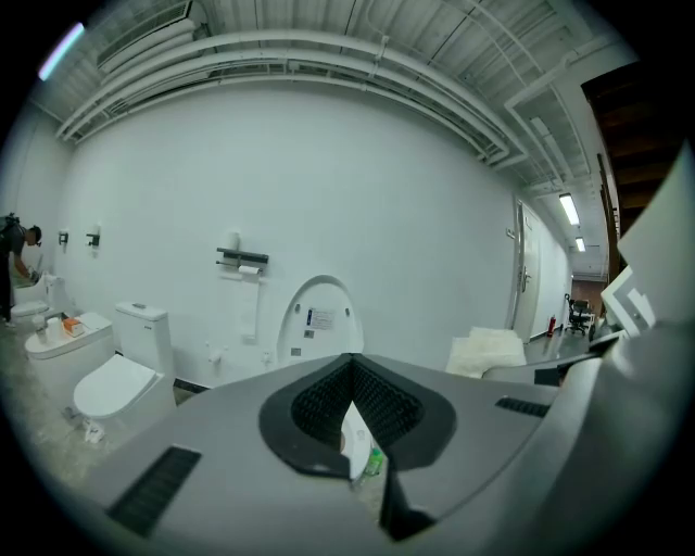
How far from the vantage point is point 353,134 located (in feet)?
3.204

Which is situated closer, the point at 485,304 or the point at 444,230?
the point at 444,230

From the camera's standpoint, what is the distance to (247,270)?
2.584 ft

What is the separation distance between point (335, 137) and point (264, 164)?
1.723 feet

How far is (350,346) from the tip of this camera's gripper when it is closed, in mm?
793

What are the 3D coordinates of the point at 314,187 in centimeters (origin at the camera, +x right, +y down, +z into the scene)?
(-21.5, -56.4, 93.9)

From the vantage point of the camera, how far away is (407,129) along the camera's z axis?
3.538 feet

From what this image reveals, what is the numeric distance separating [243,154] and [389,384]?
1.347 m

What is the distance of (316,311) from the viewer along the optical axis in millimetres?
813

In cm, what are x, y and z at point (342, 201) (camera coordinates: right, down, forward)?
(-3.9, -48.1, 98.3)

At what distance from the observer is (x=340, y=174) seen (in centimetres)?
97.1

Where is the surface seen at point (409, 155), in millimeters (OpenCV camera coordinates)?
(488, -970, 1085)

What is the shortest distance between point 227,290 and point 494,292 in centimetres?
231.4

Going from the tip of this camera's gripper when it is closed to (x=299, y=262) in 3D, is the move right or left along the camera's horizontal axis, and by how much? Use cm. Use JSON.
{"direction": "left", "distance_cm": 30.1}

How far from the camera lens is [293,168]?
2.962 feet

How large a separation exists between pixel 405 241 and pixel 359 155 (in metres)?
0.692

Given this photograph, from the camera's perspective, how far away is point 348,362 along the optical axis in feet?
0.322

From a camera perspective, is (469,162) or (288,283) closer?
(288,283)

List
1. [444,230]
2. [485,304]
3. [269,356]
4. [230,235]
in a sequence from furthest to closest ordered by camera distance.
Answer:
[485,304]
[444,230]
[269,356]
[230,235]

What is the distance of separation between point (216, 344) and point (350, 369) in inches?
46.50

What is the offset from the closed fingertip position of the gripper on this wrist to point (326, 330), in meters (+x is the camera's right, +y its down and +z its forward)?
(-0.123, 0.223, 0.703)

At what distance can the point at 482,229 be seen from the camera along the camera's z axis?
129.7 cm

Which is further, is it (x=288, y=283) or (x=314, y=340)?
(x=288, y=283)

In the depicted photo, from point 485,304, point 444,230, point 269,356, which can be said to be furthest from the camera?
point 485,304

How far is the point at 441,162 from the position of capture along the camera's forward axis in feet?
3.814

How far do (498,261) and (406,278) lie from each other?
1.238 m

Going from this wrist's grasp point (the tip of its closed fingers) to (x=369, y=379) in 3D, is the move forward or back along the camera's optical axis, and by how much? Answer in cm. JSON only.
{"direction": "back", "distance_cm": 2.6}
